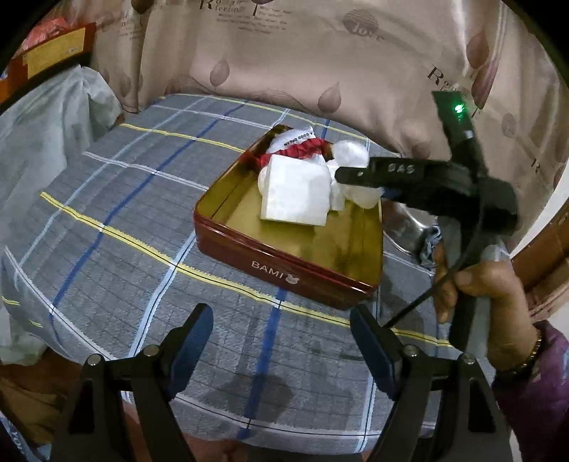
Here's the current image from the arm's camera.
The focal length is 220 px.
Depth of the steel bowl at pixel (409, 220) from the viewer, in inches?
10.8
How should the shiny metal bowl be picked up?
Grip it gently by the rim
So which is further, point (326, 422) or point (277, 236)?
point (277, 236)
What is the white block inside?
An open dark red tin
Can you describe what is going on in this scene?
A table covered with a checked cloth holds an open container with several items inside, in front of a patterned fabric backdrop. A person's hand on the right holds a black handheld device with a green light. Two dark gripper fingers reach in from the bottom of the view.
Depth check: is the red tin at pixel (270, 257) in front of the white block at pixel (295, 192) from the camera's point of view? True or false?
true
